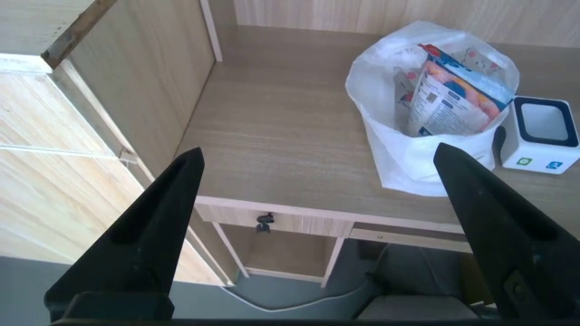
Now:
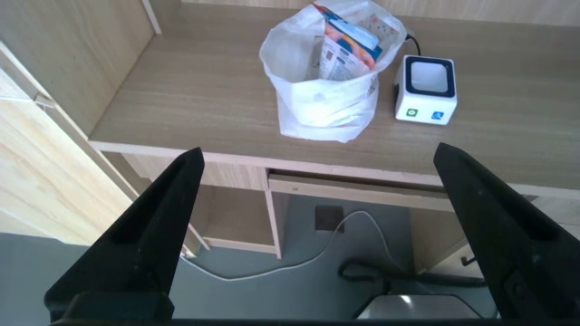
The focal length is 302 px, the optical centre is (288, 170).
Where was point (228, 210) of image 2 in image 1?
[270, 237]
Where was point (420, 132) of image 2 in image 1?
[531, 183]
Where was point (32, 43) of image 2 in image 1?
[121, 95]
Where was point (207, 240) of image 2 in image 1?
[248, 269]
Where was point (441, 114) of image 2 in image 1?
[559, 164]
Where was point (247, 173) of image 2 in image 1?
[332, 224]
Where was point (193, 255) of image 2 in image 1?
[232, 284]
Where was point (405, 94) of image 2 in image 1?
[521, 143]
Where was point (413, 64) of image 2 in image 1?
[523, 106]
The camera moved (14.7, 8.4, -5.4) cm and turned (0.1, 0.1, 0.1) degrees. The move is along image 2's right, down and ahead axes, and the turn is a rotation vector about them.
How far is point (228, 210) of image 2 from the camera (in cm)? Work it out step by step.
Match in image 1: (270, 237)
Lens distortion: small
With the camera's turn undone = (270, 237) rotated by (-0.1, -0.1, -0.1) degrees = (270, 238)
Parallax in x = 270 - 228 = 42 px
Pixels from centre = 270 - 288 = -18 px
Depth = (focal length · move right - pixels from centre · move ahead) / parallax = (302 · 14.7 - (-18) · (-5.4)) / 42 = (4439.4 - 97.2) / 42 = 4342.2 / 42 = 103.4 cm
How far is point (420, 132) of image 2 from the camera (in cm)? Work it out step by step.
Match in image 1: (531, 183)
Lens distortion: small
With the camera's turn undone = (531, 183) rotated by (-0.1, -0.1, -0.1) degrees = (530, 183)
Parallax in x = 530 - 420 = 110 px
Pixels from centre = 530 - 288 = 242 px
Depth = (focal length · move right - pixels from centre · move ahead) / parallax = (302 · 14.7 - 242 · (-5.4)) / 110 = (4439.4 - (-1306.8)) / 110 = 5746.2 / 110 = 52.2 cm
